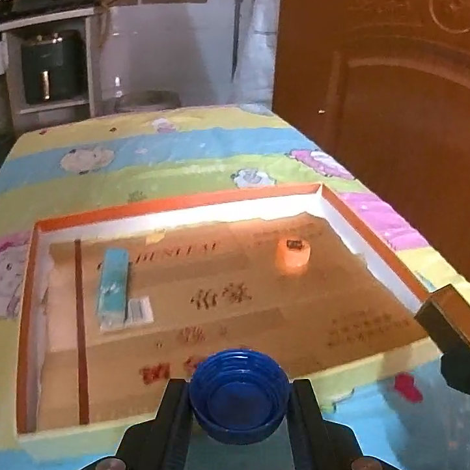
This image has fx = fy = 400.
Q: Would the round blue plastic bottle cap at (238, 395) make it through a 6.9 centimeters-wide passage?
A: yes
